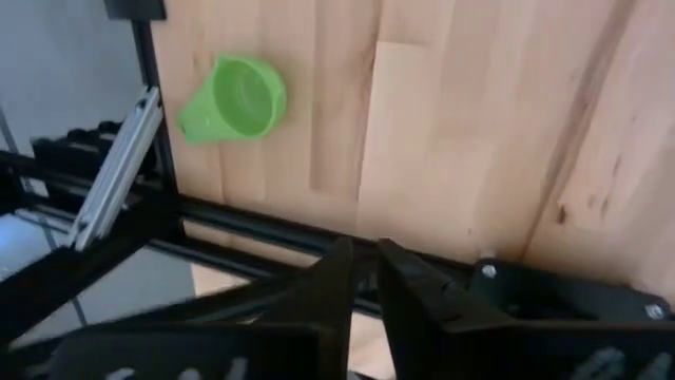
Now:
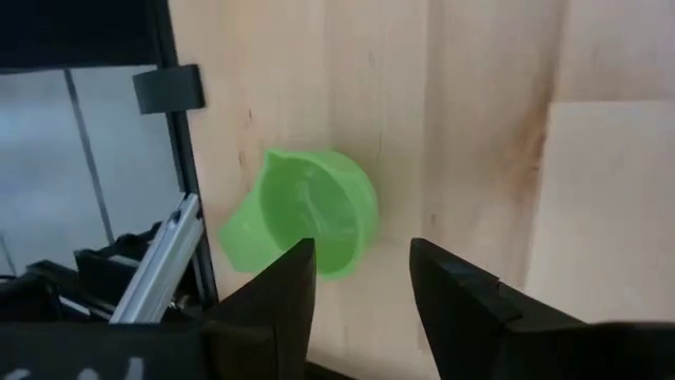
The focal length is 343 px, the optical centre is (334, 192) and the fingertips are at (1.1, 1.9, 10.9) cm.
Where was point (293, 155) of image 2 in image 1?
[236, 59]
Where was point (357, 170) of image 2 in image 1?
[274, 72]
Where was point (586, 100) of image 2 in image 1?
[393, 41]
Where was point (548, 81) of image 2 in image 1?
[377, 29]
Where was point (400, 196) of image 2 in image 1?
[299, 91]
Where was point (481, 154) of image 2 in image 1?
[343, 68]
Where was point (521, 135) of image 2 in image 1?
[363, 59]
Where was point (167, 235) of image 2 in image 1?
[135, 120]
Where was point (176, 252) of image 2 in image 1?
[143, 133]
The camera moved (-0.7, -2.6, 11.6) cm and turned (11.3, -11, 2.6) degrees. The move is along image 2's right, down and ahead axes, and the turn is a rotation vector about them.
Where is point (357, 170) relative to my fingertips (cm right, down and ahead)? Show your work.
In image 1: (274, 72)
Lens distortion: small
Without the rotation = (274, 72) rotated by (-11.3, 11, -2.6) degrees = (338, 146)
Shift in y = 146 − 170 = -24 px
Pixels from centre = 146 − 192 = -46 px
Depth = (focal length × move down − pixels from centre × move ahead) ÷ shift = (343 × (-2.6) − (-46) × 11.6) ÷ (-24) = (-891.8 − (-533.6)) ÷ (-24) = -358.2 ÷ (-24) = 14.9 cm
Right of the camera = (x − centre x) × depth ÷ focal length = (357 − 334) × 14.9 ÷ 343 = 1.0 cm
Down from the camera = (y − centre y) × depth ÷ focal length = (170 − 192) × 14.9 ÷ 343 = -1.0 cm
From the fingertips = (right, down, depth) − fingertips = (1.0, -1.0, 14.9) − (1.1, 1.9, 10.9) = (-0.1, -2.9, 4.0) cm
Is that point where the fingertips would close? no
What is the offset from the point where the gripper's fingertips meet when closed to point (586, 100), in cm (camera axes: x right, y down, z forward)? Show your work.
In image 1: (393, 41)
Lens distortion: small
Without the rotation = (393, 41) rotated by (-11.3, 11, -2.6) degrees = (452, 107)
Shift in x = 452 − 586 = -134 px
Pixels from centre = 452 − 334 = 118 px
Depth = (focal length × move right − pixels from centre × move ahead) ÷ shift = (343 × (-0.7) − 118 × 11.6) ÷ (-134) = (-240.1 − 1368.8) ÷ (-134) = -1608.9 ÷ (-134) = 12.0 cm
Right of the camera = (x − centre x) × depth ÷ focal length = (586 − 334) × 12.0 ÷ 343 = 8.8 cm
Down from the camera = (y − centre y) × depth ÷ focal length = (100 − 192) × 12.0 ÷ 343 = -3.2 cm
From the fingertips = (right, down, depth) − fingertips = (8.8, -3.2, 12.0) − (1.1, 1.9, 10.9) = (7.7, -5.1, 1.1) cm
Is that point where the fingertips would close? no
